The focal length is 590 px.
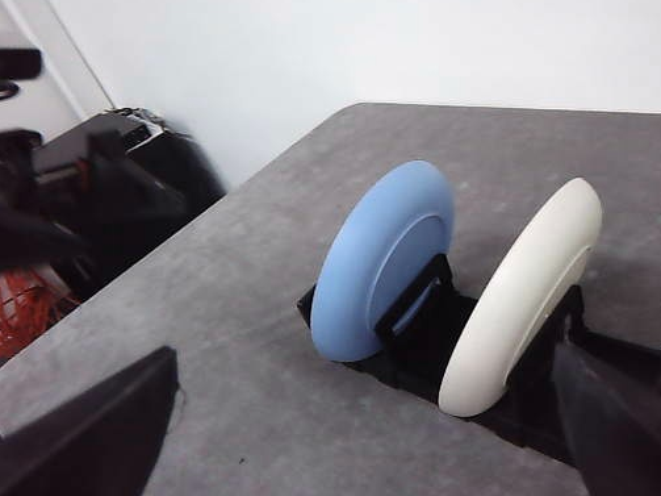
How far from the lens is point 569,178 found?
68.4cm

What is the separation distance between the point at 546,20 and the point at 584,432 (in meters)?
0.75

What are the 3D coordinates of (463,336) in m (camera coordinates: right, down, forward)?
(0.081, 0.054, 0.362)

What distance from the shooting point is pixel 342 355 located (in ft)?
1.70

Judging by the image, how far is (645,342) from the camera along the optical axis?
47.9 cm

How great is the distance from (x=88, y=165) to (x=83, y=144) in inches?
0.55

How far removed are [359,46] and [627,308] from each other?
67.6cm

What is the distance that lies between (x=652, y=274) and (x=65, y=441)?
0.55 m

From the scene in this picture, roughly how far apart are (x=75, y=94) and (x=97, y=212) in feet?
6.18

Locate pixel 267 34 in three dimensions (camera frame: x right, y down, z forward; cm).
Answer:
(-12.6, -42.5, 118.0)

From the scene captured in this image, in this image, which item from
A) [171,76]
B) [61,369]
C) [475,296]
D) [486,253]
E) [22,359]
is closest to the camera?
[475,296]

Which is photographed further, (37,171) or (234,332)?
(234,332)

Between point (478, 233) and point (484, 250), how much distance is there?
0.03 meters

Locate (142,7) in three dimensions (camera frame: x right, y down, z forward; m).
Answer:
(-0.458, -0.588, 1.465)

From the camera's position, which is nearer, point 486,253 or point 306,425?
point 306,425

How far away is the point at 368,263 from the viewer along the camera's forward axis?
1.521 ft

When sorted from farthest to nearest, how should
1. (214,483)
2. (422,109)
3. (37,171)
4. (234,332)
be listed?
(422,109), (234,332), (214,483), (37,171)

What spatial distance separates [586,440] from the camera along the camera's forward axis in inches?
4.25

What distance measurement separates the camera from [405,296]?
1.742 ft

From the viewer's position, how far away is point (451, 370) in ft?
1.24

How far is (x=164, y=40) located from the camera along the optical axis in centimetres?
149.9

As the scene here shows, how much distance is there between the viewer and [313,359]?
625mm
